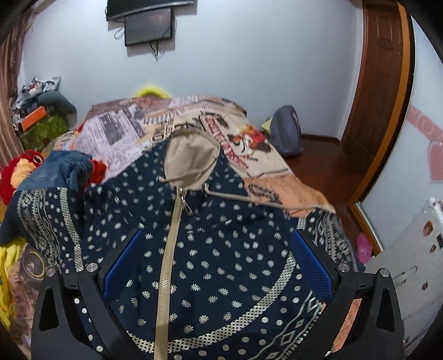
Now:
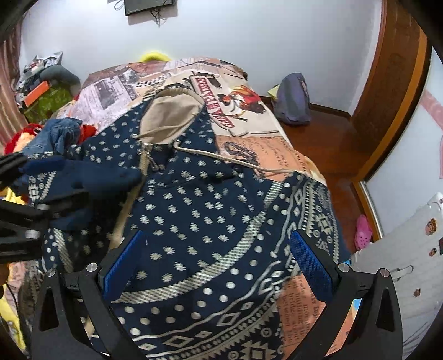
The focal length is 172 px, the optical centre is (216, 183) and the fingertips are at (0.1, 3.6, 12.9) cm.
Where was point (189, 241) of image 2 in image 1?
[237, 280]
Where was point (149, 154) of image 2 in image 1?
[184, 199]
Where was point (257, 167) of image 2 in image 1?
[282, 206]
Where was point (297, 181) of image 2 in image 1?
[319, 215]
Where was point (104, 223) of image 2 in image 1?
[147, 272]
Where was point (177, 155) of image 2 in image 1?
[211, 200]
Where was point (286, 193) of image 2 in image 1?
[312, 227]
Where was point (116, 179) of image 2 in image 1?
[151, 225]
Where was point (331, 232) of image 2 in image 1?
[349, 252]
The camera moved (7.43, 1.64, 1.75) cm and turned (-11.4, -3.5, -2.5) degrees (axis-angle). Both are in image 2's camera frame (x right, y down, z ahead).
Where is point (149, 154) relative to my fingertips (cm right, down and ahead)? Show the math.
Match in image 1: (184, 199)
Lens distortion: too large to triangulate
Depth by eye ≈ 26.5 cm
Right of the camera ≈ -11.1 cm
Down from the camera ≈ -4.8 cm
From the fingertips = (right, down, depth) - fingertips = (-11.1, -4.8, 26.5) - (0.1, 3.6, 12.9) = (-11.2, -8.4, 13.6) cm
Would closing now pinch that exact spot? no
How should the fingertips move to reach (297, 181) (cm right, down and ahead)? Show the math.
Match in image 1: (319, 215)
Lens distortion: too large to triangulate
Depth by eye ≈ 24.3 cm
Right of the camera ≈ 12.4 cm
Down from the camera ≈ -0.3 cm
From the fingertips = (right, down, depth) - fingertips = (12.4, -0.3, 24.3) - (0.1, 3.6, 12.9) = (12.3, -3.9, 11.4) cm
Would closing now pinch that exact spot? no
